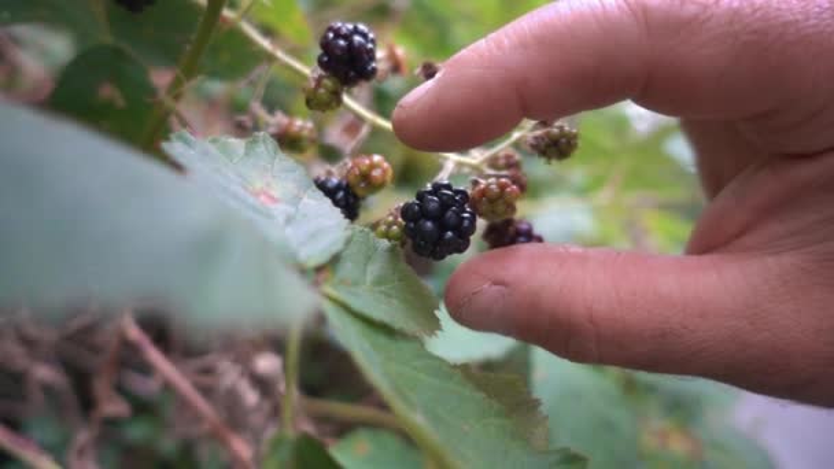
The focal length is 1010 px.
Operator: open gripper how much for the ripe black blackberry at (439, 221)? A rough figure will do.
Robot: 2 cm
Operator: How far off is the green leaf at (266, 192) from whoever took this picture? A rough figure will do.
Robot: 20 cm
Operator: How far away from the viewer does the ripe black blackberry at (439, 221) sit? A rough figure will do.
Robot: 23 cm
